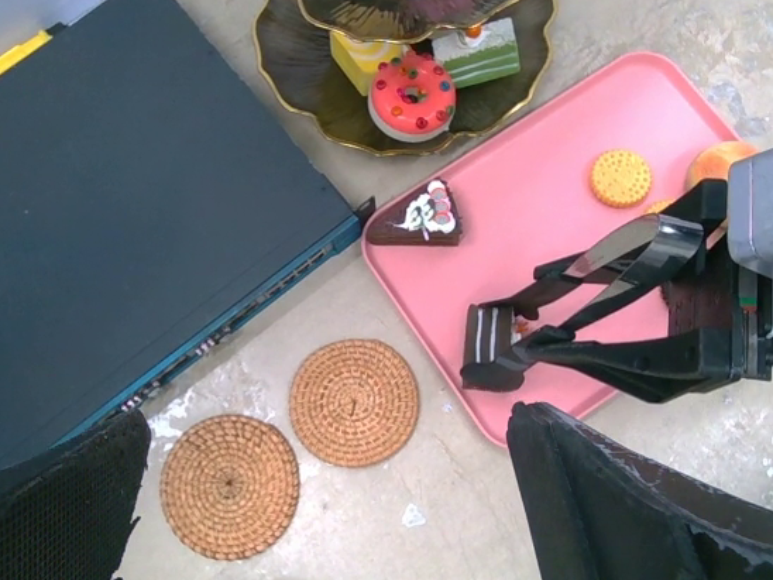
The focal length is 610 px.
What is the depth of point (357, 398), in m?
0.466
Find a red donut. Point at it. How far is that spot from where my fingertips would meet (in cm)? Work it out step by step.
Where the fingertips would meet: pixel (338, 417), depth ≈ 14.8 cm
Red donut: pixel (412, 93), depth ≈ 46.5 cm
Ahead = object depth − fingertip depth = 46.5 − 14.8 = 31.7 cm
Right of the fingertips ≈ 4.0 cm
Down from the fingertips ≈ -19.4 cm
Straight-line distance = √(ahead² + right² + down²) = √(31.7² + 4.0² + (-19.4)²) = 37.4 cm
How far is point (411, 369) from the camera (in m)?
0.472
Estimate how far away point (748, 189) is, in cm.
22.0
